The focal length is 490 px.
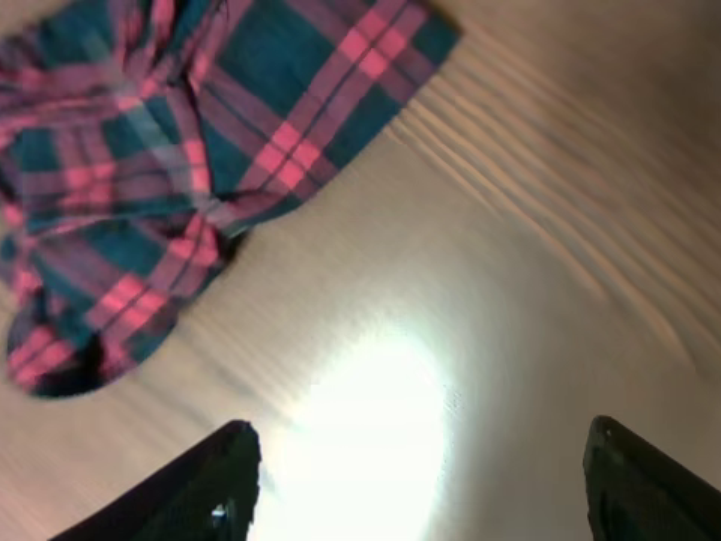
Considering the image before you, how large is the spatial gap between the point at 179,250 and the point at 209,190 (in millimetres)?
41

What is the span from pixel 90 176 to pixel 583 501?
34.6 centimetres

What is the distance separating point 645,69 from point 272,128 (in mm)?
212

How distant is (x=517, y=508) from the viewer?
29.3 cm

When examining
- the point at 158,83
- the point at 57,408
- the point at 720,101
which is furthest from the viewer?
the point at 57,408

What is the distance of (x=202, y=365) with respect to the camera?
1.134ft

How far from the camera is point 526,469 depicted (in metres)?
0.289

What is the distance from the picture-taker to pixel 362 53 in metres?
0.274

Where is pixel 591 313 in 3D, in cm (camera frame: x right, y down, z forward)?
(13.3, 2.5, 27.0)

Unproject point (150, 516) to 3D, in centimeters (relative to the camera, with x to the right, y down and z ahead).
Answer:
(-2.7, 3.2, 6.6)

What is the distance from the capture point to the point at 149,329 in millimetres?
341

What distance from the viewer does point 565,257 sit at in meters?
0.271

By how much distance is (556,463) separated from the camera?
11.17 inches

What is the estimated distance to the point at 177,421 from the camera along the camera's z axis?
356mm

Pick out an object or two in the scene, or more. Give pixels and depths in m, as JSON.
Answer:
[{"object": "red plaid shirt", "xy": [184, 151], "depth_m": 0.311}]

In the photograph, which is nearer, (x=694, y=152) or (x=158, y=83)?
(x=694, y=152)

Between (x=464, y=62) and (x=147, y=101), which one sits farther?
(x=147, y=101)

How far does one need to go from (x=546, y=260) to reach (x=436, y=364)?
0.091 m
